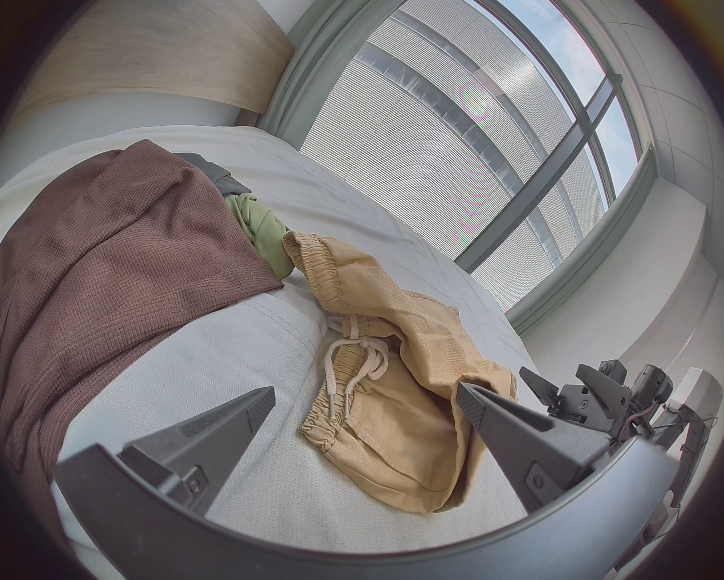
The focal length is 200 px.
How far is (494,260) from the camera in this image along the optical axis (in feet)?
4.256

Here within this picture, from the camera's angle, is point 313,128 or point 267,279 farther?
point 313,128

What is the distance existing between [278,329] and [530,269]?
6.288ft

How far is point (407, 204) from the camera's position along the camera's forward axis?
115.7 centimetres

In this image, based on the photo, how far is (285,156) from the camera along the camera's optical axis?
61.8cm

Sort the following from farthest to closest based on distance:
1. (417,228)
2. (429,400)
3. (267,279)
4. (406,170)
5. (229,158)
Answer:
(417,228) → (406,170) → (229,158) → (429,400) → (267,279)

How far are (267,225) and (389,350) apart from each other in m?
0.194

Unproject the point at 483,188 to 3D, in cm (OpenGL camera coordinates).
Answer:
(81.3, 68.2, -108.0)

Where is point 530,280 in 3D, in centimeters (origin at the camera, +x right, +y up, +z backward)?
(148.2, 9.2, -138.9)

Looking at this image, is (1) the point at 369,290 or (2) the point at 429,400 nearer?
(1) the point at 369,290

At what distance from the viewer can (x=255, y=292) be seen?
0.513 feet

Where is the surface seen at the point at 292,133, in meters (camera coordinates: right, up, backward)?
(-0.356, 0.801, -0.800)

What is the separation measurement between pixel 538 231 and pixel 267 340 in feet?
5.937

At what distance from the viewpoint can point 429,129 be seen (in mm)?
883

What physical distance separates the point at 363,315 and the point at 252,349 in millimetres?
112

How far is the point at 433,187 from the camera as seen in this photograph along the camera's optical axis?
109.4 centimetres

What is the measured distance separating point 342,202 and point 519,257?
147.3 cm

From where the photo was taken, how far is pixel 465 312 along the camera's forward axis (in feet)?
1.888

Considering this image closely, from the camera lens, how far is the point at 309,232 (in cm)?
33.2

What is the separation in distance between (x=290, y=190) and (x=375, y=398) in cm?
45.0

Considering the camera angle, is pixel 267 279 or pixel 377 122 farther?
pixel 377 122

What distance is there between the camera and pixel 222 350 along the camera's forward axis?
11.0 centimetres

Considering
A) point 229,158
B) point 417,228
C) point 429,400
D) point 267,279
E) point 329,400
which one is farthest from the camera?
point 417,228
